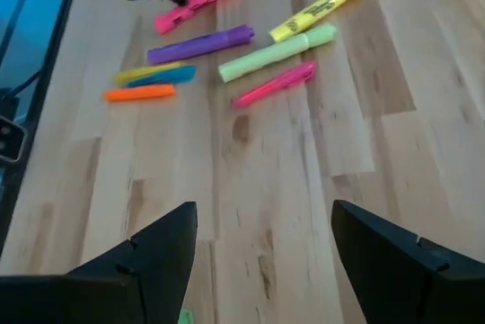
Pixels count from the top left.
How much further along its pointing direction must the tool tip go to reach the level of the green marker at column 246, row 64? Around 0.209 m to go.
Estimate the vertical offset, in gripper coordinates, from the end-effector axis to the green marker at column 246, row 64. Shift 0.045 m up.
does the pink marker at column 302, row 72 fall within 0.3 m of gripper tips yes
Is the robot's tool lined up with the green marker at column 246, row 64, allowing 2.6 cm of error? no
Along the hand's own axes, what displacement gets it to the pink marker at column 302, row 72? Move the gripper 0.048 m right, 0.038 m up and 0.195 m forward.
